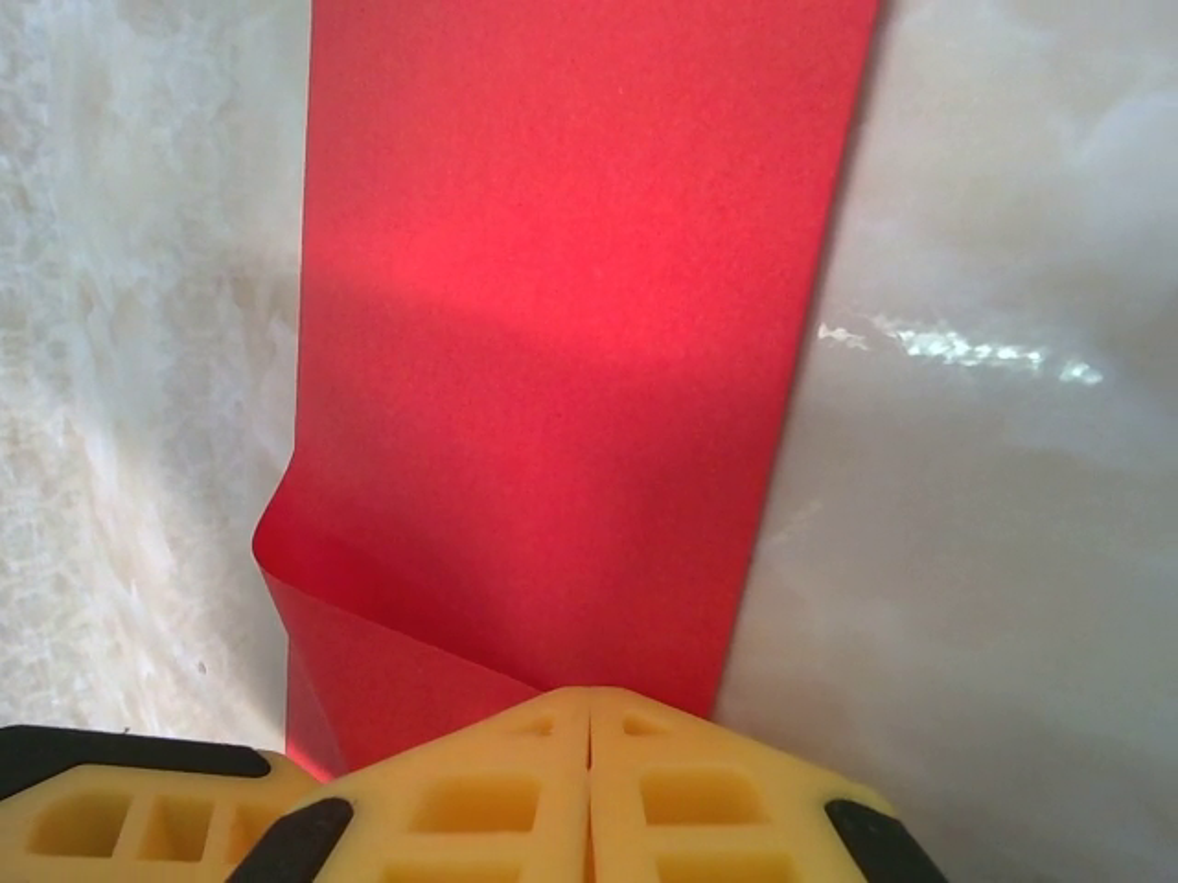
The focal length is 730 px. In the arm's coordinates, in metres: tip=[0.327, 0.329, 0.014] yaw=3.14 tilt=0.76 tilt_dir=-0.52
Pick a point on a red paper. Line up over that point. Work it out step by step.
Red paper: at (571, 197)
Spot straight below the gripper: (607, 715)
Gap right in the picture ≈ -0.003 m
Gap up in the picture ≈ 0.066 m
Picture right, in the arm's axes = (cos(yaw), sin(yaw)) = (cos(3.14), sin(3.14)) = (-1.000, 0.002)
Picture up, in the arm's axes = (-sin(yaw), cos(yaw)) = (-0.002, -1.000)
Move = gap right · picture right + gap up · picture up = -0.003 · (-1.000, 0.002) + 0.066 · (-0.002, -1.000) = (0.003, -0.066) m
Target = tip + move = (0.327, 0.329) + (0.003, -0.066) = (0.330, 0.263) m
Distance to move = √(0.003² + (-0.066)²) = 0.066 m
Lined up before the move (within 0.02 m)? 0.066 ≥ 0.02, so no
